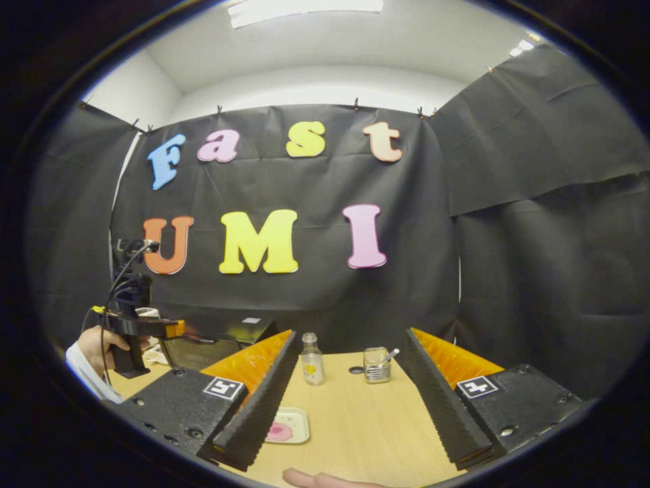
I'd like to know the distance between the point at x=486, y=341 and the point at x=328, y=133. Measure in m. Number only.

1.335

I'd like to know the distance between the point at x=367, y=86 and the point at x=496, y=358. Measure in m. Number only.

1.921

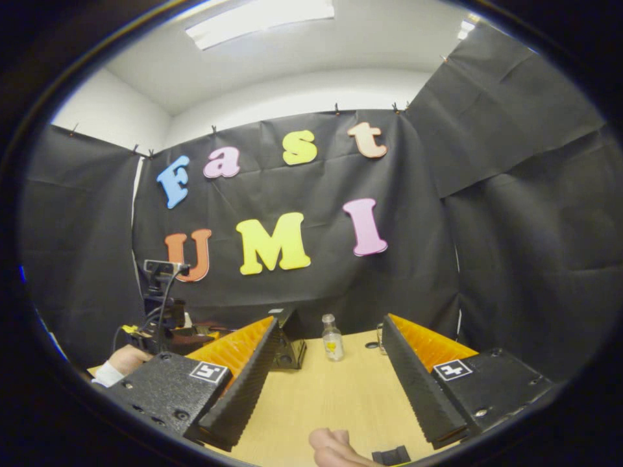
I'd like to know the distance between the point at x=368, y=219 and the point at x=297, y=161. Measure in m. Number only.

0.520

I'd like to know the distance between the point at x=209, y=130 and the point at x=244, y=89. Measure in m. Number only.

0.856

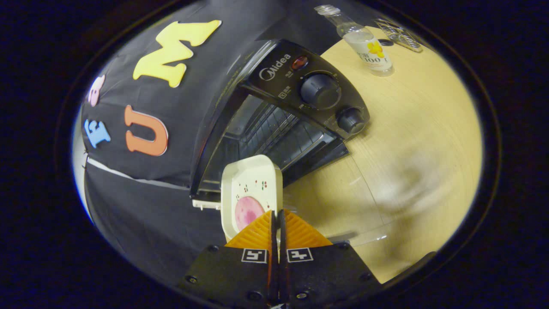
I'd like to know the distance between the point at x=285, y=215 and the point at x=331, y=239. Measure in m. Number only.

0.152

I'd like to know the distance between the point at x=360, y=208 and the point at x=335, y=205. Measure in m. Number only.

0.047

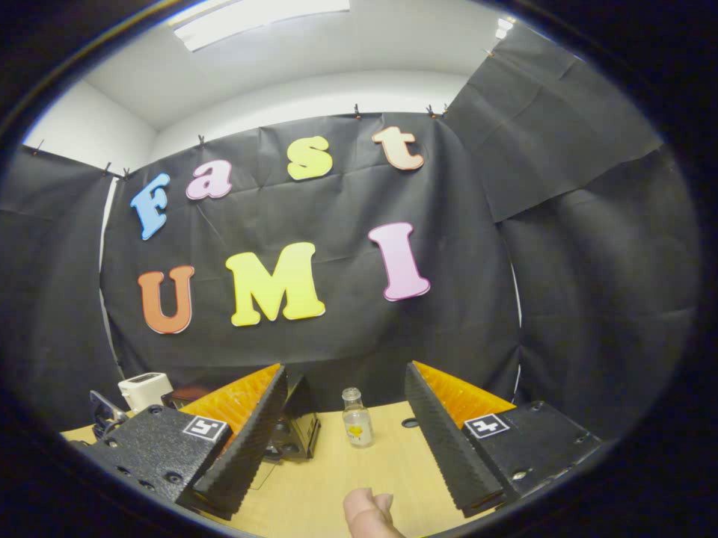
I'd like to know the distance between the point at x=290, y=441 and the point at x=491, y=122. Measure in m. Number only.

1.332

I'd like to know the distance between the point at x=203, y=261 and the point at x=487, y=291. Measure in m. Number only.

1.114

